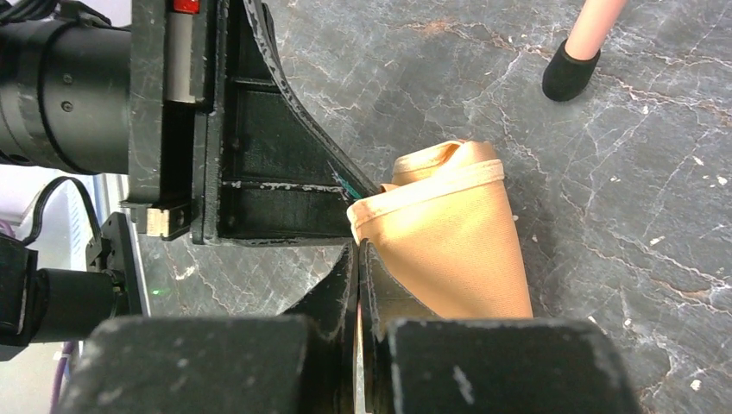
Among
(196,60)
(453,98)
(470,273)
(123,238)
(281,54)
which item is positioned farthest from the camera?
(123,238)

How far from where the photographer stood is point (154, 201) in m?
0.123

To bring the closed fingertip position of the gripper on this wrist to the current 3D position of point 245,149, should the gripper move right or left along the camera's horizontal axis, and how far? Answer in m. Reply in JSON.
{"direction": "left", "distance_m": 0.045}

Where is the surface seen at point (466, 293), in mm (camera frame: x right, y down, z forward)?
(40, 33, 145)

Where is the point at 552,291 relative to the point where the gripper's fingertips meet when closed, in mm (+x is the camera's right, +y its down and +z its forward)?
(86, 21, 18)

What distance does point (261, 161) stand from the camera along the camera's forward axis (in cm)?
14.8

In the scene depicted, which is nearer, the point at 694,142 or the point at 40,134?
the point at 40,134

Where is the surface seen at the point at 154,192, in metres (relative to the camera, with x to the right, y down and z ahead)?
(-0.070, -0.005, 0.123)

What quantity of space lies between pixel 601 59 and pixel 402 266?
0.465 feet

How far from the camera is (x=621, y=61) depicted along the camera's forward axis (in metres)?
0.174

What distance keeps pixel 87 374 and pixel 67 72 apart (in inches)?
5.38

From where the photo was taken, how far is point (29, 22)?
13.4cm

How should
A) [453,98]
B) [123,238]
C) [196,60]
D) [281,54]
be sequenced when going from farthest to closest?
[123,238] > [281,54] > [453,98] > [196,60]

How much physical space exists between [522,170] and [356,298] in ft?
0.434

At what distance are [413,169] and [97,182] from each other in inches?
18.33

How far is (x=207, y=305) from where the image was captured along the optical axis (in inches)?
11.65

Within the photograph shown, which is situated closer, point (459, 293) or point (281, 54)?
point (459, 293)

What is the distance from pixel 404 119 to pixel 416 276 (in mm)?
121

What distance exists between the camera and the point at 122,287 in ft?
1.155

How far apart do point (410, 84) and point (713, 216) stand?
16.4cm

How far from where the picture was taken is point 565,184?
0.573ft

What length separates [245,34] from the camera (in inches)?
5.42

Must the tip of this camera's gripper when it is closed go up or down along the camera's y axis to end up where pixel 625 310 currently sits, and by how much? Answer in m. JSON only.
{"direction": "down", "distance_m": 0.025}

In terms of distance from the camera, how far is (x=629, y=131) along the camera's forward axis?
0.165 metres

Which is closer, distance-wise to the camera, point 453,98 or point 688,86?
point 688,86

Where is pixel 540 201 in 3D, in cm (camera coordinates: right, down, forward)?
(8.5, -0.3, 17.9)

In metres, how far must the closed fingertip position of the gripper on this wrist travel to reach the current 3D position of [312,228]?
0.023
